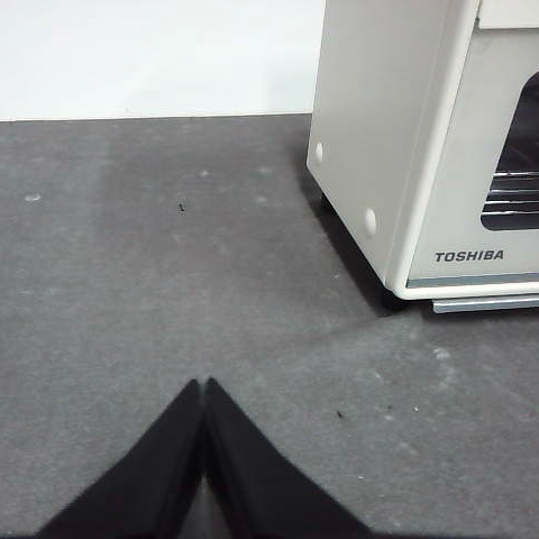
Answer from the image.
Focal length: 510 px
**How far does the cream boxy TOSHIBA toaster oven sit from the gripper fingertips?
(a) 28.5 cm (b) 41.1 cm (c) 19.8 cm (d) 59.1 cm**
c

